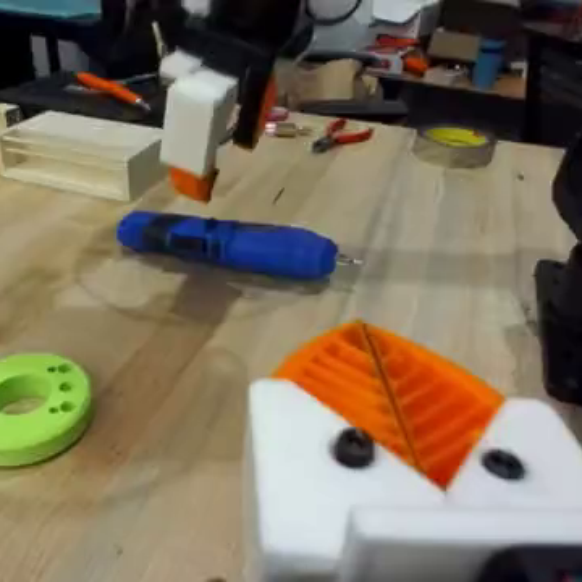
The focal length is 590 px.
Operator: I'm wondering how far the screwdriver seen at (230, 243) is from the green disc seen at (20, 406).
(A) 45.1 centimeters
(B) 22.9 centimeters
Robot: (B)
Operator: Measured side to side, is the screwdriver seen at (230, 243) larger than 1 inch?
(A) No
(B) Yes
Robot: (B)
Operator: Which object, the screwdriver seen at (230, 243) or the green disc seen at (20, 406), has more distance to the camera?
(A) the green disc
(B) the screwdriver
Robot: (B)
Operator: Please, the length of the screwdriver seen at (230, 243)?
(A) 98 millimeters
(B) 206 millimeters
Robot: (B)
